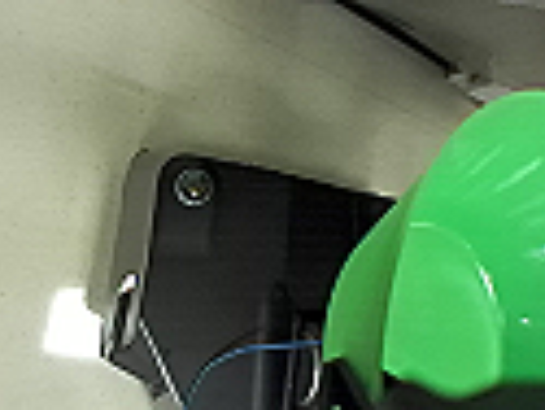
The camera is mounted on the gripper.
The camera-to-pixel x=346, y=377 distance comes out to 130 mm.
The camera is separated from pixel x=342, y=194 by 793 mm.
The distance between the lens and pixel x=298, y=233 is 716 mm.
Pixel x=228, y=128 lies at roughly 946 mm from the camera.
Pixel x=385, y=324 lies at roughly 130 mm from the camera.
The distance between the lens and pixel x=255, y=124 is 979 mm.
